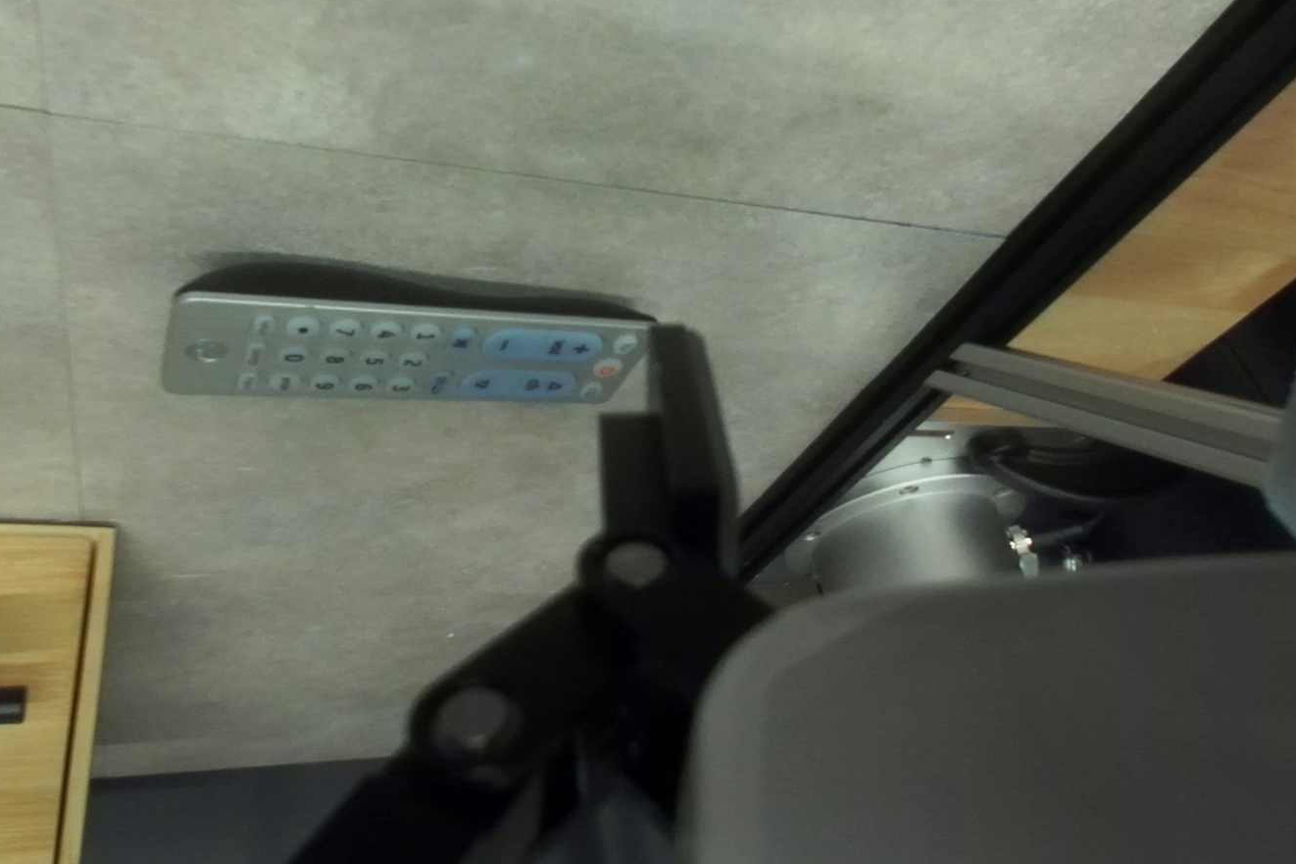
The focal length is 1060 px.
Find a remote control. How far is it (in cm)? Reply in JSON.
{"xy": [288, 329], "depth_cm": 30.3}
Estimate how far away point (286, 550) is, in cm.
48.2
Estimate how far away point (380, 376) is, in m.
0.331
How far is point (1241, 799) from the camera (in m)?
0.068
